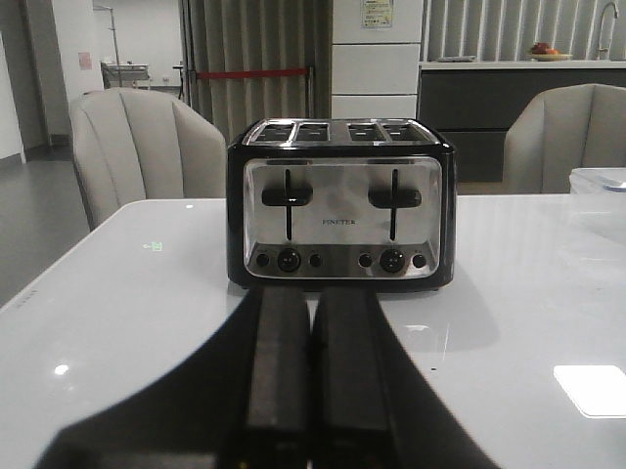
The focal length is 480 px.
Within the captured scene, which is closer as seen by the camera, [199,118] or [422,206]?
[422,206]

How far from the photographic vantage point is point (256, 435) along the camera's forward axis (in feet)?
0.233

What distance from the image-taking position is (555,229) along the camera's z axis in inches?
30.22

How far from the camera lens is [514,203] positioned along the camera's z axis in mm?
897

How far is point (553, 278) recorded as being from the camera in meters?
0.598

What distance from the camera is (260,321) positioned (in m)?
0.101

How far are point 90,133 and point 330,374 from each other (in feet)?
5.082

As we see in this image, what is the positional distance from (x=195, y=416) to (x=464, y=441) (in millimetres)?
39

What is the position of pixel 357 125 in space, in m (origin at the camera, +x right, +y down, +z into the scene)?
(0.062, -0.124, 0.680)

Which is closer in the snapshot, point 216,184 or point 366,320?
point 366,320

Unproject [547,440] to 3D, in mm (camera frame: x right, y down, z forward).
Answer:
(169, 165, 350)

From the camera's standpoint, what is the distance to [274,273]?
54.1 centimetres

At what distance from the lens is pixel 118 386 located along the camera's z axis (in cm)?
41.2

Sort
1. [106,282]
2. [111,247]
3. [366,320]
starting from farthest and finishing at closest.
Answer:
1. [111,247]
2. [106,282]
3. [366,320]

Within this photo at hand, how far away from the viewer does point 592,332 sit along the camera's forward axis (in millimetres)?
483

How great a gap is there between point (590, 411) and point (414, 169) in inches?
10.47

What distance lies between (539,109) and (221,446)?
1.831 meters

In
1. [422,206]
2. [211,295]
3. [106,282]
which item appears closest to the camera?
[422,206]

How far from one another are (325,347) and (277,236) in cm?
44.7

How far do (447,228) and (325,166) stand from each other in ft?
0.495

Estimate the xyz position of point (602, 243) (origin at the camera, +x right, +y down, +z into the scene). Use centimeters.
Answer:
(42.2, 4.5, 70.8)

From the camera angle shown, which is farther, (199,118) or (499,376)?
(199,118)

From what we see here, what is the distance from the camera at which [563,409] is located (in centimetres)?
37.9
